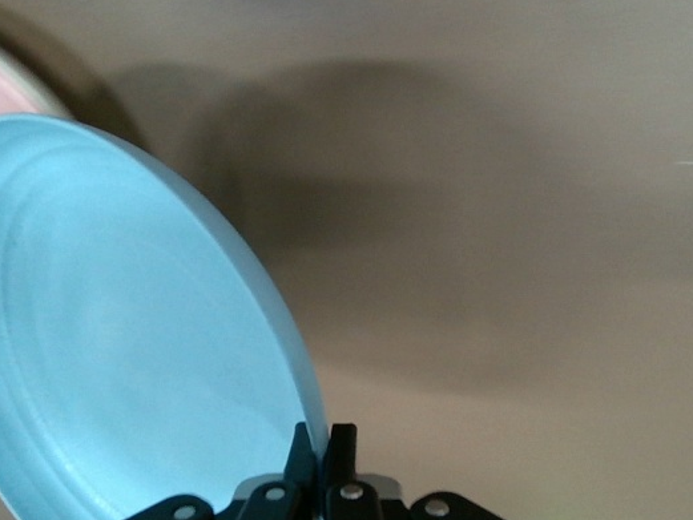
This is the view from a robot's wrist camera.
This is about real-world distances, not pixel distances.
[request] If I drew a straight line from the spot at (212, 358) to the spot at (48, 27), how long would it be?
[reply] 19.4 centimetres
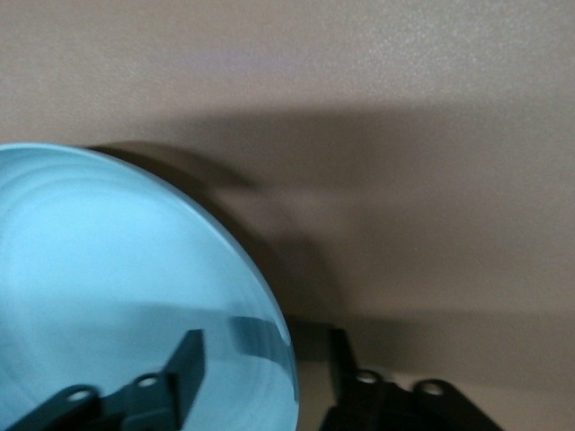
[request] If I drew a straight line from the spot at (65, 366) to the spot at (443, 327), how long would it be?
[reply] 21.6 centimetres
